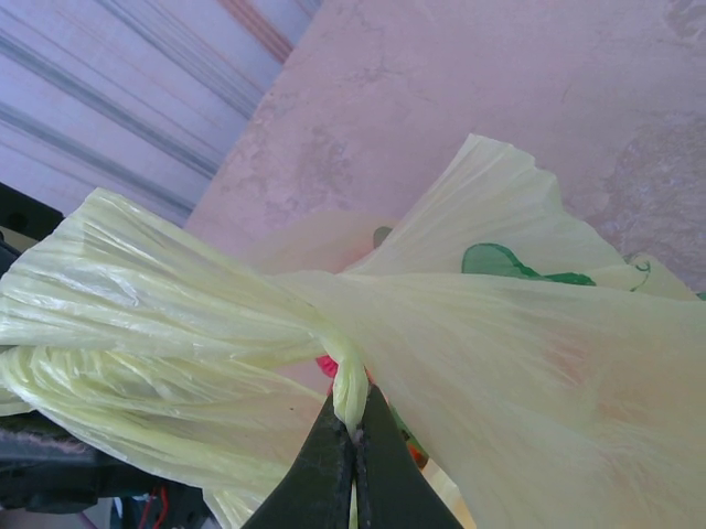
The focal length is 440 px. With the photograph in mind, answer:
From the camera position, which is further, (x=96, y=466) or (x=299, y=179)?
(x=299, y=179)

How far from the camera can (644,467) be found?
201 mm

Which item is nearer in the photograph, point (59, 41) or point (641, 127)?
point (641, 127)

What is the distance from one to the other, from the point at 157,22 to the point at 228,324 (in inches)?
23.41

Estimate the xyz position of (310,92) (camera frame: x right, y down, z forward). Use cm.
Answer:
(-5.1, -21.9, 55.9)

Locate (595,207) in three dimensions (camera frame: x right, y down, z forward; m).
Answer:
(0.166, -0.037, 0.292)

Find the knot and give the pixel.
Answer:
(338, 351)

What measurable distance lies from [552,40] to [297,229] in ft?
0.96

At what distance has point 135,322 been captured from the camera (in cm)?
15.0

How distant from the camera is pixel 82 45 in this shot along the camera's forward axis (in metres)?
0.54

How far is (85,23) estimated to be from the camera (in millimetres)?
533

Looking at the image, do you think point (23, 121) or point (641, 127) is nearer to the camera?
point (641, 127)

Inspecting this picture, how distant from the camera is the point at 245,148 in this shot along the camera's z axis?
60.7cm

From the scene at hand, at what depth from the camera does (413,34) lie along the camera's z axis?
47.5cm

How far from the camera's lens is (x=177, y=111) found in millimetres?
636

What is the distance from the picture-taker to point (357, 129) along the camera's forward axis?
474mm

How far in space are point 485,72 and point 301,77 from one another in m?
0.28

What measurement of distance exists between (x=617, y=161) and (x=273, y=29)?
564 millimetres
